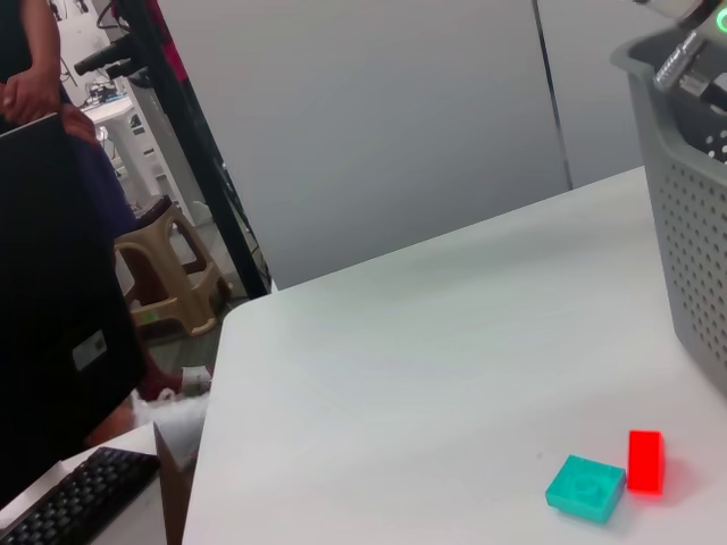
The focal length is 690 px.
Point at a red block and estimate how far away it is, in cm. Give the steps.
Position in the image: (644, 479)
Edge pixels: (644, 491), (648, 431)
Apparent size = √((648 − 644)² + (491 − 431)²) = 60 px
True size ≈ 3.1 cm
Depth = focal length × true size / apparent size = 690 × 3.1 / 60 = 35.6 cm
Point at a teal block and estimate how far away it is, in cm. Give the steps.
Position in the image: (586, 488)
Edge pixels: (576, 515), (594, 461)
Apparent size = √((594 − 576)² + (515 − 461)²) = 57 px
True size ≈ 3.2 cm
Depth = focal length × true size / apparent size = 690 × 3.2 / 57 = 38.7 cm
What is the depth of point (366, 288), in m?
0.68
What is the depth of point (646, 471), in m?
0.36
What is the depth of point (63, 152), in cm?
76.9
